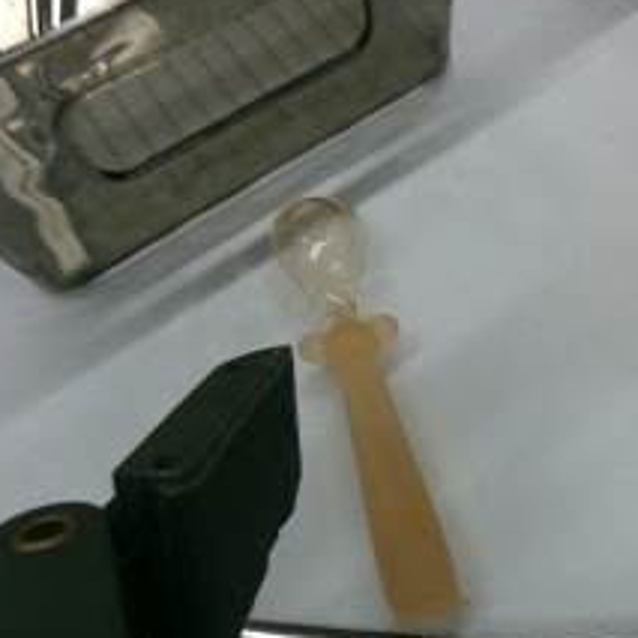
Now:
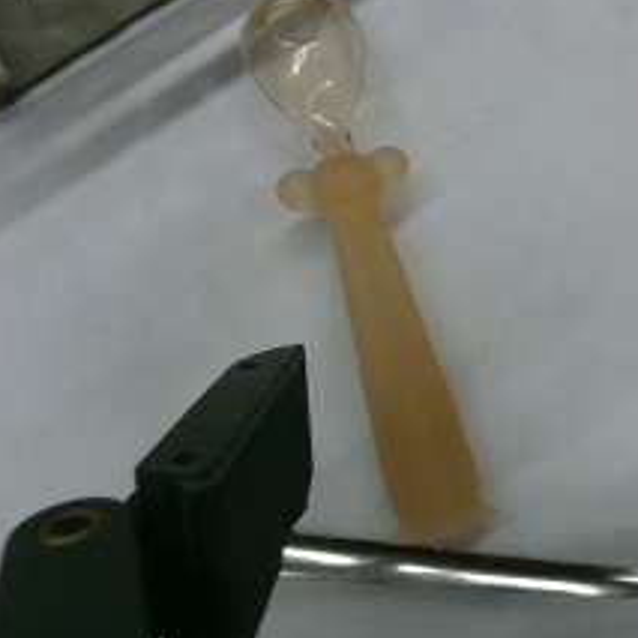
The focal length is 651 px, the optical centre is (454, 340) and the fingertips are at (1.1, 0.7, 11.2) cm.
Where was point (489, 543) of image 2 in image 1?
[469, 631]
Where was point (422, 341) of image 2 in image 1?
[409, 462]
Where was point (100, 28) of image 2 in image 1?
[163, 226]
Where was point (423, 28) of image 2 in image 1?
[410, 222]
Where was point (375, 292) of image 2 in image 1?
[373, 424]
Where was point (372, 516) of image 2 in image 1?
[370, 612]
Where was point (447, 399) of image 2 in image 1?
[429, 507]
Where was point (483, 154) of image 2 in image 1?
[457, 317]
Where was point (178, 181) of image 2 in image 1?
[217, 339]
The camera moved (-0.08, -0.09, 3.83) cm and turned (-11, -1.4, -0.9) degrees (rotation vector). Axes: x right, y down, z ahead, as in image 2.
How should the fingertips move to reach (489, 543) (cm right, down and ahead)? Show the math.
Match in image 1: (469, 631)
Lens distortion: small
Corrected for the turn = (469, 631) rotated by (11, 1.4, 0.9) degrees = (480, 492)
Disparity in y = 492 − 543 = -51 px
Pixels from centre = 492 − 340 = 152 px
Depth = (focal length × move down − pixels from centre × move ahead) / disparity = (651 × (-0.09) − 152 × 3.83) / (-51) = (-58.59 − 582.16) / (-51) = -640.75 / (-51) = 12.6 cm
Right of the camera = (x − centre x) × depth / focal length = (489 − 454) × 12.6 / 651 = 0.7 cm
Down from the camera = (y − centre y) × depth / focal length = (543 − 340) × 12.6 / 651 = 3.9 cm
Offset = (right, down, depth) − fingertips = (0.7, 3.9, 12.6) − (1.1, 0.7, 11.2) = (-0.4, 3.2, 1.4) cm
Would closing now pinch that exact spot? no
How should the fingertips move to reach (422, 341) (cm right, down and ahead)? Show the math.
Match in image 1: (409, 462)
Lens distortion: small
Corrected for the turn = (409, 462) rotated by (11, 1.4, 0.9) degrees = (425, 335)
Disparity in y = 335 − 341 = -6 px, too small to triangulate
Depth ≈ 13.0 cm
Right of the camera = (x − centre x) × depth / focal length = (422 − 454) × 13.0 / 651 = -0.6 cm
Down from the camera = (y − centre y) × depth / focal length = (341 − 340) × 13.0 / 651 = 0.0 cm
Offset = (right, down, depth) − fingertips = (-0.6, 0.0, 13.0) − (1.1, 0.7, 11.2) = (-1.7, -0.7, 1.8) cm
Would closing now pinch that exact spot? no
